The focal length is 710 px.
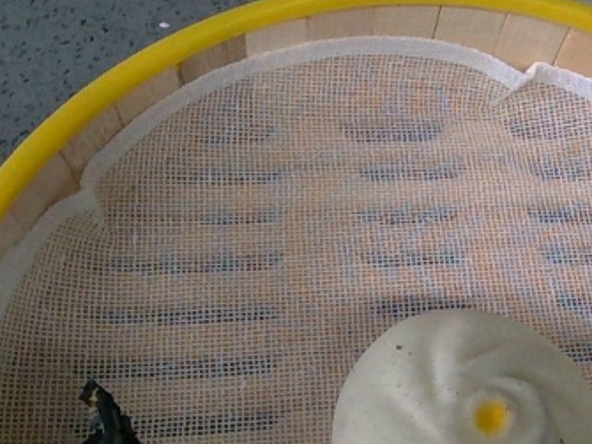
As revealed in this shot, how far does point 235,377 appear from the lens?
16.5 centimetres

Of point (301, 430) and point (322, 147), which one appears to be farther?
point (322, 147)

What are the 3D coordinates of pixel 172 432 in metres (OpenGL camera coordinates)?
(-0.028, -0.048, -0.159)

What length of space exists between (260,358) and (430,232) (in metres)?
0.06

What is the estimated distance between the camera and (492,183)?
0.19 meters

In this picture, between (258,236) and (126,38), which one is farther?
(126,38)

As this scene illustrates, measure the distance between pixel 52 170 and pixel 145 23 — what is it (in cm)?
12.6

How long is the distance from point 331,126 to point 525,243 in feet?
0.20

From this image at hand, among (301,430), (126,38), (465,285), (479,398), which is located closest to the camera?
(479,398)

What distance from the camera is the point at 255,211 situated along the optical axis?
18.8cm

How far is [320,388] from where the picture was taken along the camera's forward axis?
0.16 m

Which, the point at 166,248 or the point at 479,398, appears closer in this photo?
the point at 479,398

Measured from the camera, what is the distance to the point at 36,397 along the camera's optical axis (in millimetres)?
155

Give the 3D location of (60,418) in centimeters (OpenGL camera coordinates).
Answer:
(-5.1, -4.3, -15.5)

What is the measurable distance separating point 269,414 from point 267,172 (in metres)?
0.07

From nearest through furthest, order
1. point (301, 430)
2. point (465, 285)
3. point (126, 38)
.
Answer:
1. point (301, 430)
2. point (465, 285)
3. point (126, 38)

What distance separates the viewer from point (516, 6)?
0.18m

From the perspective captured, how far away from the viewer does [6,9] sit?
0.27 meters

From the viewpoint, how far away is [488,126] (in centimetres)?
20.4

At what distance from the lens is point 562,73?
0.19 m

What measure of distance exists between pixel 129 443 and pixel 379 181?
0.12 meters

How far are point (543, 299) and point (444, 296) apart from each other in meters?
0.03

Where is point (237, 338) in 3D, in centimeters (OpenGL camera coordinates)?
(-1.4, -2.8, -17.0)
